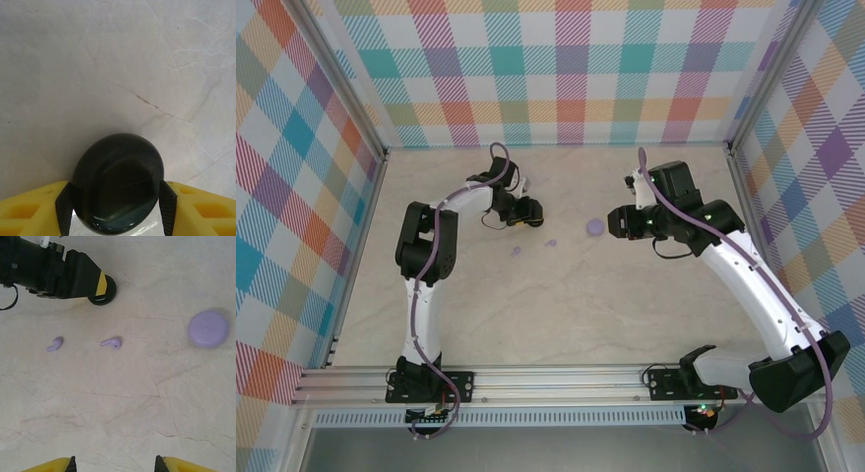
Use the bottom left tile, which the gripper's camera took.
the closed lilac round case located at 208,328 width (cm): 5
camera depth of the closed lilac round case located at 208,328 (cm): 32
